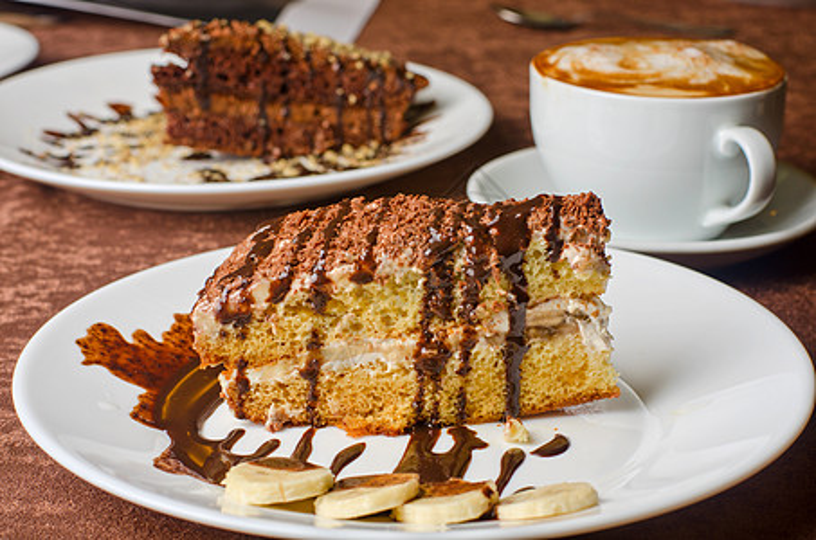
Operator: What's the z-distance of the cake slice on background plate near (278, 92) from the camera in m?
Robot: around 0.741 m
Operator: what depth is the white coffee cup at
Answer in m.
Robot: around 0.578 m
Operator: What is the distance between the cake slice on background plate near (278, 92) and the white coffee cup near (658, 144), measured point to point in m?
Robot: around 0.230 m
Operator: in the picture how much farther away pixel (254, 130) is than the slice of layered cake near (411, 314)
Answer in m.
Robot: around 0.257 m
Operator: Determine whether the banana slice near (276, 481) is positioned at a distance of less than 0.22 m from the camera.
Robot: no
Operator: Depth check: which is nearer the camera, pixel (408, 240) or pixel (690, 56)?
Robot: pixel (408, 240)
Operator: Please tell me the depth of pixel (570, 258) as seen from the camera. Answer in m.
Robot: around 0.473 m
